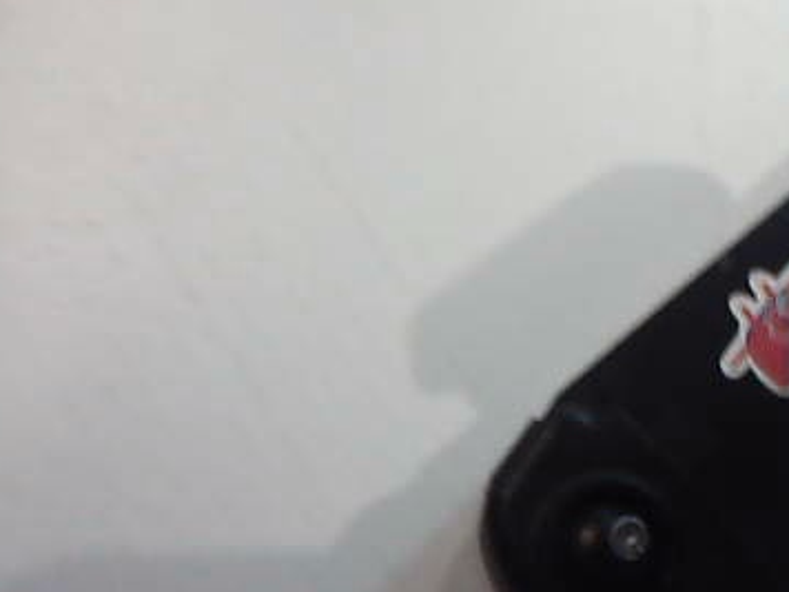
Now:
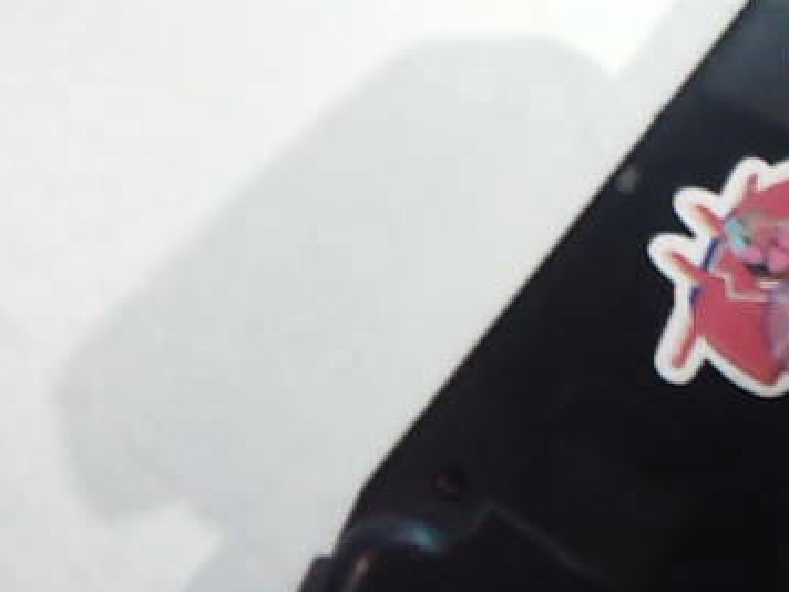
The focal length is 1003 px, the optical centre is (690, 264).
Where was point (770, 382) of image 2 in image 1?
[785, 389]
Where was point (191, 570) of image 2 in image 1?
[462, 427]
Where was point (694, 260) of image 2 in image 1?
[754, 313]
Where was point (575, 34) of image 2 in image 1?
[715, 169]
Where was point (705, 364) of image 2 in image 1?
[749, 371]
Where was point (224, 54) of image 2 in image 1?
[519, 158]
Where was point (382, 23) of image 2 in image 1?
[605, 150]
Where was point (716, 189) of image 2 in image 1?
[775, 274]
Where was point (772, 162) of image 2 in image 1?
out of view
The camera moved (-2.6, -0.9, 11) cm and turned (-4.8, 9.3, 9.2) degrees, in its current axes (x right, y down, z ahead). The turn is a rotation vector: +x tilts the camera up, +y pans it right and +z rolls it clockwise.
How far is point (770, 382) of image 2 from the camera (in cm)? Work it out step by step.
In image 1: (785, 389)
Lens distortion: small
Corrected for the turn = (785, 389) rotated by (4.8, -9.3, -9.2) degrees = (634, 301)
Parallax in x = 634 - 770 = -136 px
Pixels from centre = 634 - 690 = -56 px
Depth = (focal length * move right - pixels from centre * move ahead) / parallax = (1003 * (-2.6) - (-56) * 11) / (-136) = (-2607.8 - (-616)) / (-136) = -1991.8 / (-136) = 14.6 cm
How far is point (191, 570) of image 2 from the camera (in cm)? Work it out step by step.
In image 1: (462, 427)
Lens distortion: small
Corrected for the turn = (462, 427) rotated by (4.8, -9.3, -9.2) degrees = (311, 397)
Parallax in y = 397 - 570 = -173 px
Pixels from centre = 397 - 264 = 133 px
Depth = (focal length * move down - pixels from centre * move ahead) / parallax = (1003 * (-0.9) - 133 * 11) / (-173) = (-902.7 - 1463) / (-173) = -2365.7 / (-173) = 13.7 cm
